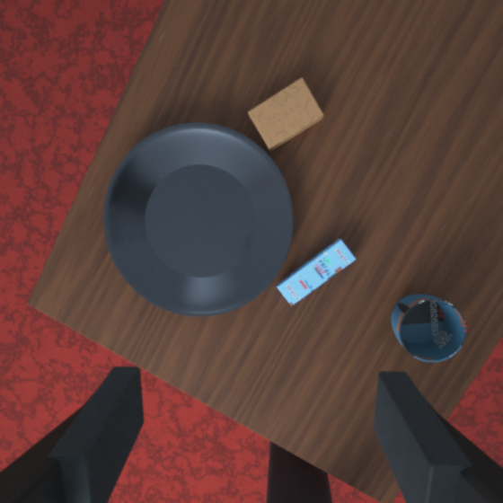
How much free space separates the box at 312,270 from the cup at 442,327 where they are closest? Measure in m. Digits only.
0.067
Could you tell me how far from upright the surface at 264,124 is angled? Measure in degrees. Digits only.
90
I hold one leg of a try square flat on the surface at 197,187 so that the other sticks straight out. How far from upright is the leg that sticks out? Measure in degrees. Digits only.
0
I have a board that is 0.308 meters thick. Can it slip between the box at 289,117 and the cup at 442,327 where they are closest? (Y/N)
N.
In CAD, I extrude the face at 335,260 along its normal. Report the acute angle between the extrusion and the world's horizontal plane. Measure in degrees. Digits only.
90
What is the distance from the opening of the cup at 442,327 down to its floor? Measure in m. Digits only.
0.040
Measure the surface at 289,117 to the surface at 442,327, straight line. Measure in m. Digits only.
0.284
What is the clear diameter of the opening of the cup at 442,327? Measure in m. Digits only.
0.062
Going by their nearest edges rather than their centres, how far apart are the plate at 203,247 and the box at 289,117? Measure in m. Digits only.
0.005
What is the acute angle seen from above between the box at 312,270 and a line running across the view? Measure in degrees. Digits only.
38
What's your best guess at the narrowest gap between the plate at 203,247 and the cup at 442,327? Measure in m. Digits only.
0.130
